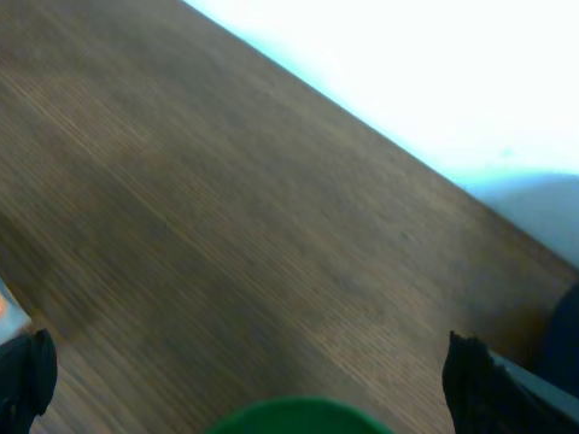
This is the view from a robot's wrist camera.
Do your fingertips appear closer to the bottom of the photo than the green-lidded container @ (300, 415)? No.
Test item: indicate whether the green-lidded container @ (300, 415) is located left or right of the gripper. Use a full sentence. Relative to the end effector, the green-lidded container @ (300, 415) falls on the right.
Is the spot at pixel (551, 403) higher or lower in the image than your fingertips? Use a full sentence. In the image, the spot at pixel (551, 403) appears lower than the fingertips.
